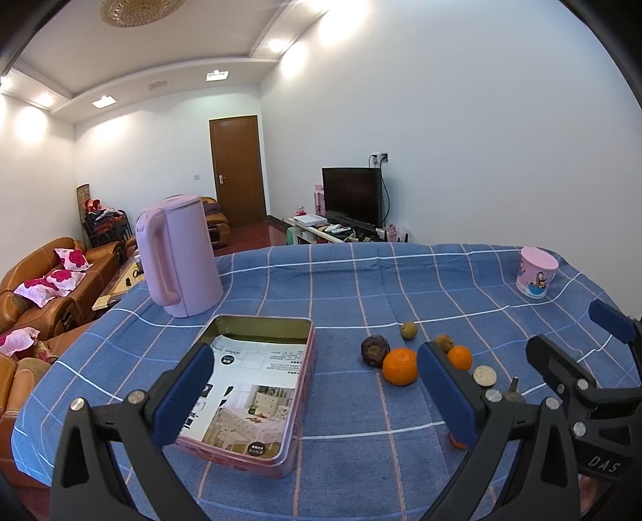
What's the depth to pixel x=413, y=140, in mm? 1341 mm
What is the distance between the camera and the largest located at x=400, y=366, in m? 0.25 m
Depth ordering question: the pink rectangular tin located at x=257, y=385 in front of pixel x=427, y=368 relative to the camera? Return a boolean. false
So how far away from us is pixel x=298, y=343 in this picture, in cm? 34 cm
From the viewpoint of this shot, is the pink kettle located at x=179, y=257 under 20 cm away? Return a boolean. false
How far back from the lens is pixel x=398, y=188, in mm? 1606 mm
